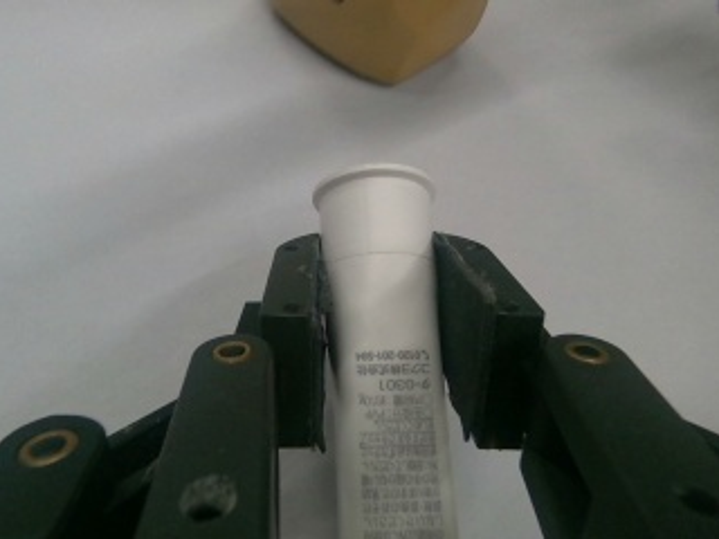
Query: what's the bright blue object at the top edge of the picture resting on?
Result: the object at the top edge is tan or mustard yellow, not blue, and it's resting on a white surface.
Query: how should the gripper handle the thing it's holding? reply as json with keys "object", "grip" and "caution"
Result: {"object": "white tube", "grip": "hold it by the sides with even, gentle pressure from both jaws", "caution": "don't squeeze too hard or let it slip out"}
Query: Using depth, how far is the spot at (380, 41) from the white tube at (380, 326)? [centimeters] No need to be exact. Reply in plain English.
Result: Straight-line distance, the spot at (380, 41) to the white tube at (380, 326): 11 cm.
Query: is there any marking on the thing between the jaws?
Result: yes, it has small grey printed text, including japanese characters and numbers, that appears upside down.
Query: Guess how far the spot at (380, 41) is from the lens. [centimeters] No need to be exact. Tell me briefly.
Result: The spot at (380, 41) is at a depth of 16 cm.
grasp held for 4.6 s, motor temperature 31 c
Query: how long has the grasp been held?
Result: 4.6 s
